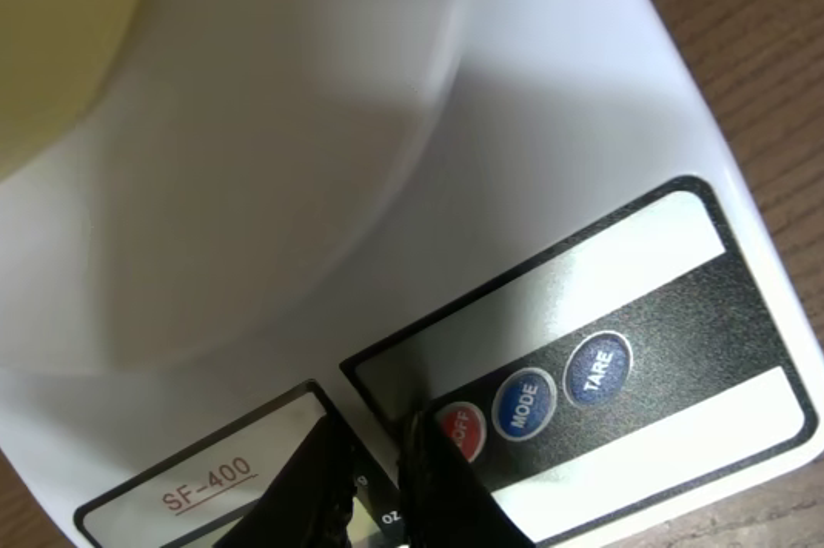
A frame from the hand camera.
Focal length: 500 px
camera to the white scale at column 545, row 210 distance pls Maybe 3.2in.
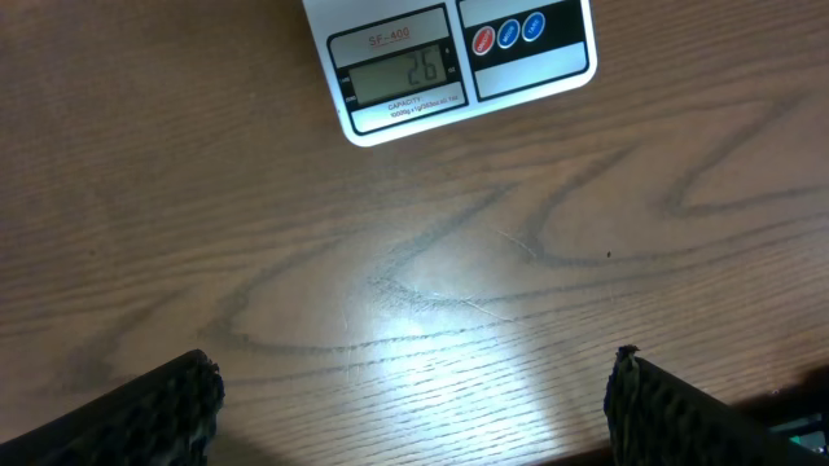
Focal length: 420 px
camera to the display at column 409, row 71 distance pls Maybe 9.2in.
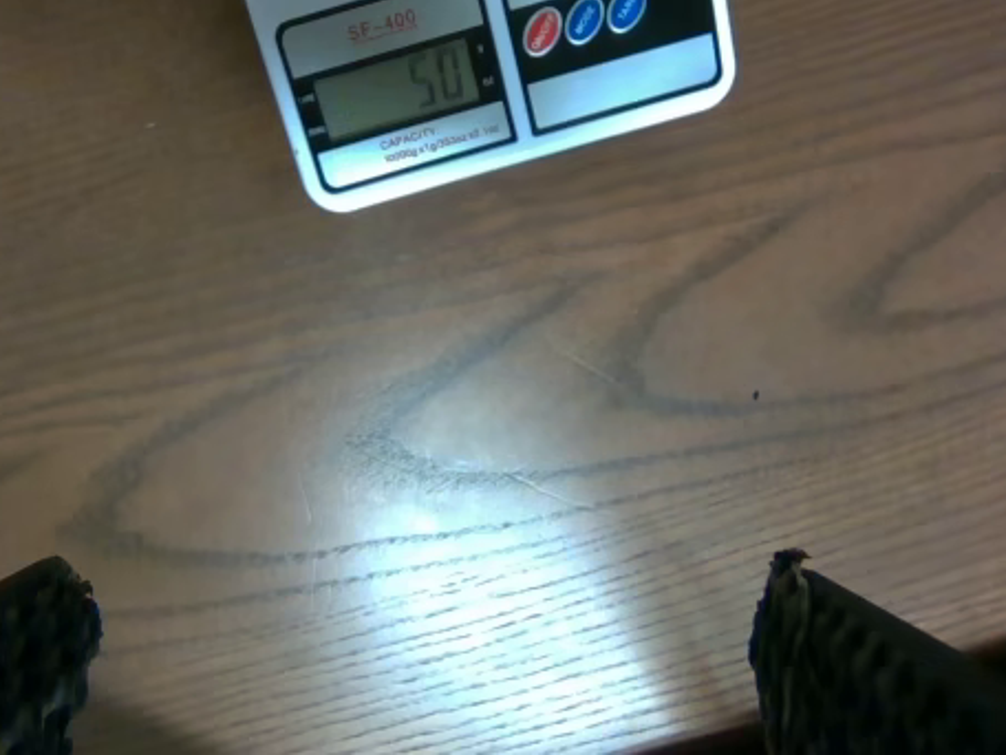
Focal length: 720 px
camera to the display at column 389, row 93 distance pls Maybe 9.2in.
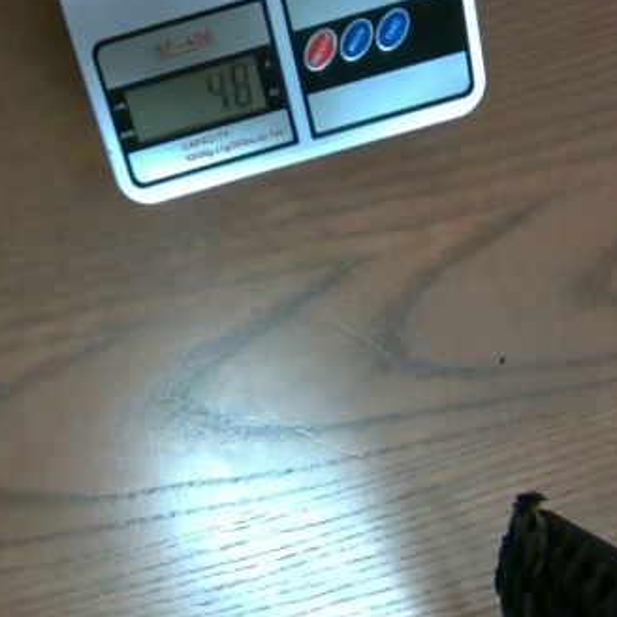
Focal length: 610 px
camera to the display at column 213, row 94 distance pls Maybe 9.2in.
